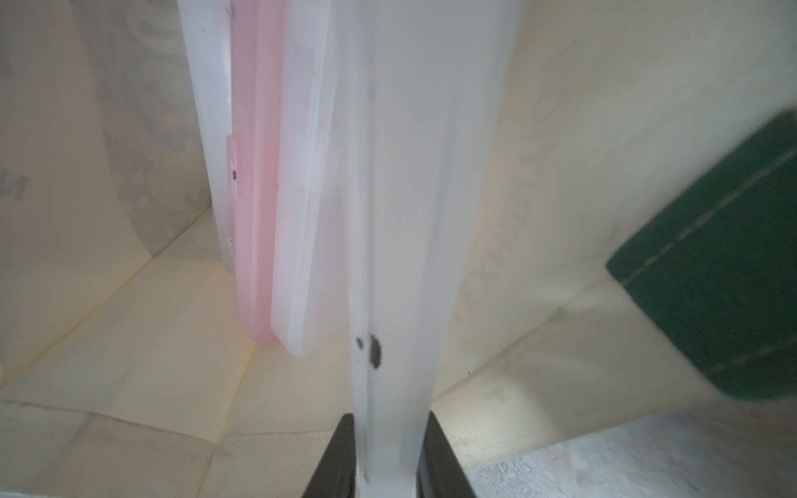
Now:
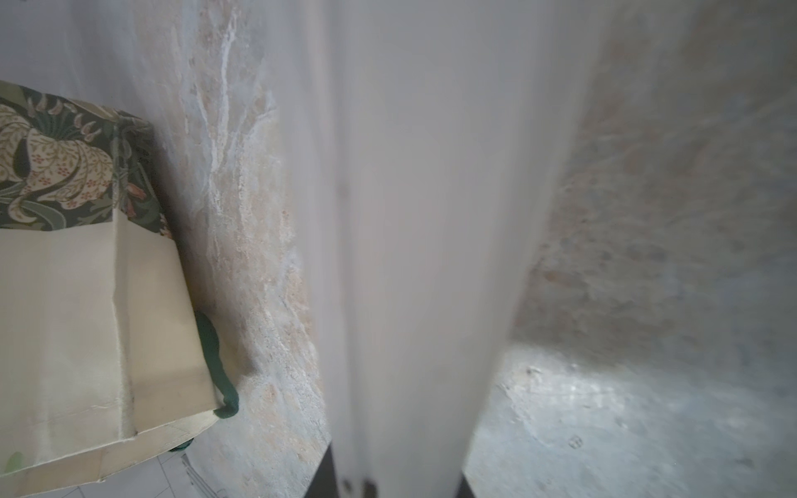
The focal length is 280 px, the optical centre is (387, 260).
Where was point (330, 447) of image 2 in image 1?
moved
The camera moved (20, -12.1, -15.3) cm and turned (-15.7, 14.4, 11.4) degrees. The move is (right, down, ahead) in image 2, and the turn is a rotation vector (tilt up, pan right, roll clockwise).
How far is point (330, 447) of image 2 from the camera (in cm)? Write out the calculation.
Same point in image 1: it moved, so can't triangulate
Depth ≈ 7.5 cm
